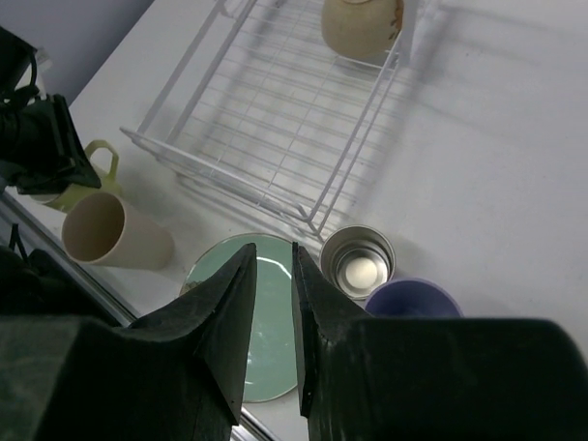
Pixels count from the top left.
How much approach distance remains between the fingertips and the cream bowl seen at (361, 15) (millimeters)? Measured along the approach axis, the fingertips are short of the cream bowl seen at (361, 15) by 398mm.
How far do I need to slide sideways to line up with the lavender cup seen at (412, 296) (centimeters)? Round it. I need to move sideways to line up with the lavender cup seen at (412, 296), and the move is 12cm to the right.
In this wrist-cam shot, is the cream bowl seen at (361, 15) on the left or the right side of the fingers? To reach the cream bowl seen at (361, 15), the hand has to go right.
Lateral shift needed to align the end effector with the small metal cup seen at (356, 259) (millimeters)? Taken left-right from the claw, the small metal cup seen at (356, 259) is located 89mm to the right.
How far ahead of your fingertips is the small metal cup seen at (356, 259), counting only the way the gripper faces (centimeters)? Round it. Looking down the gripper's axis, the fingertips are behind the small metal cup seen at (356, 259) by 17cm.
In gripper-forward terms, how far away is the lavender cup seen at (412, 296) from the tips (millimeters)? The approach depth from the fingertips to the lavender cup seen at (412, 296) is about 83mm.
